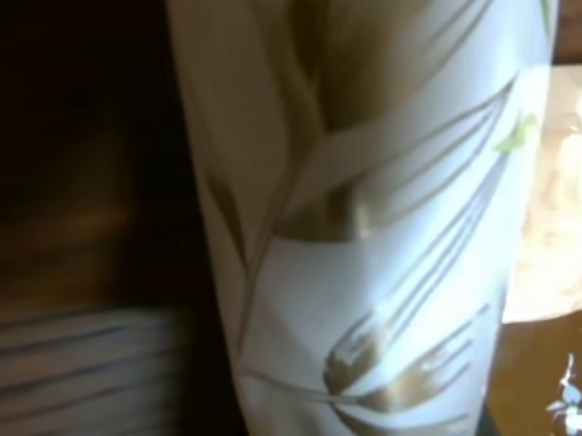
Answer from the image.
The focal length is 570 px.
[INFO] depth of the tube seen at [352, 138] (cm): 6
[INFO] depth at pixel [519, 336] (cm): 13
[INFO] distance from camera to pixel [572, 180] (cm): 11
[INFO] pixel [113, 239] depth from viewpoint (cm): 9
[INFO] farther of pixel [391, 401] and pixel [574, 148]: pixel [574, 148]
